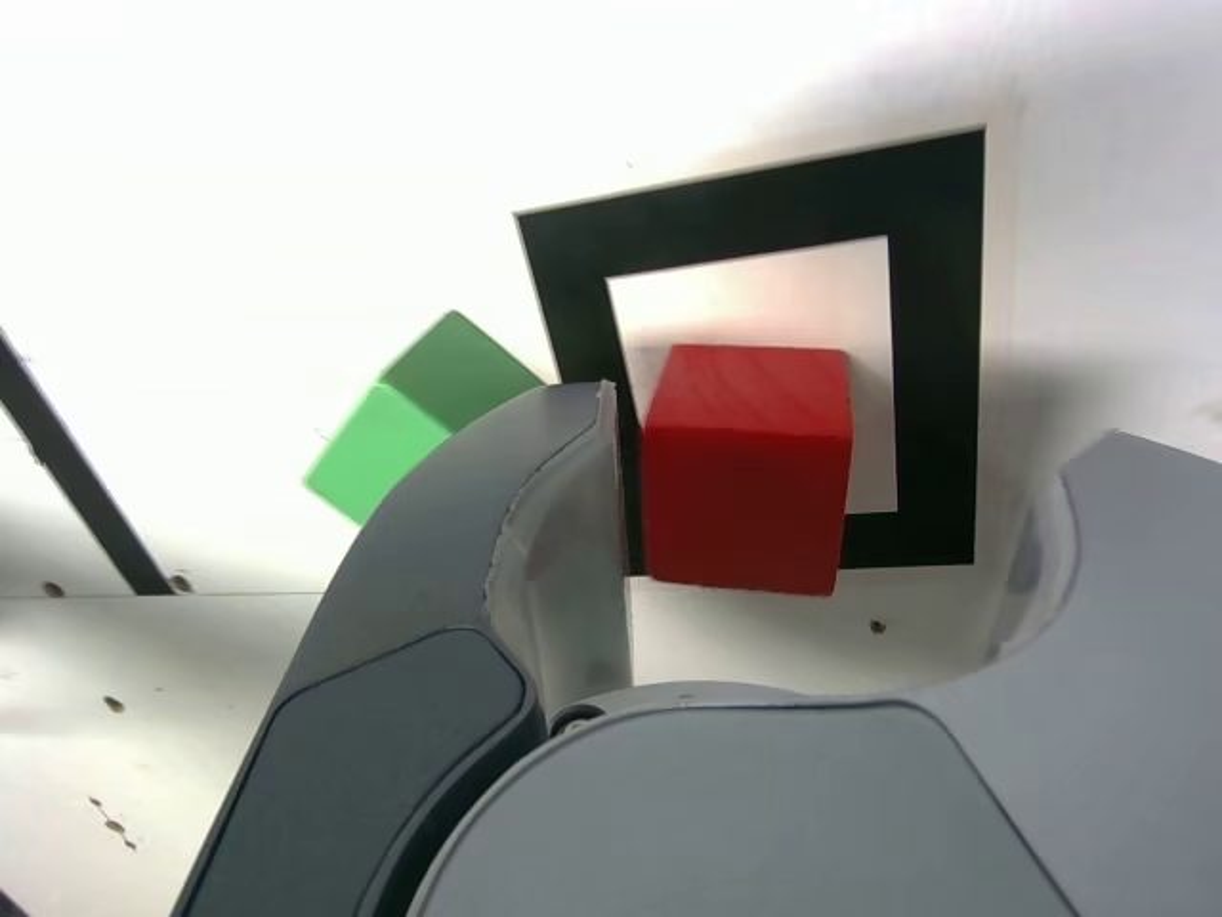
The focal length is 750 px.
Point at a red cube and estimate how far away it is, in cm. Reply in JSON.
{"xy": [745, 469], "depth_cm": 14.5}
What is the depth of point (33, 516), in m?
0.267
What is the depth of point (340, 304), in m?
0.192
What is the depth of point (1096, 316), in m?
0.154
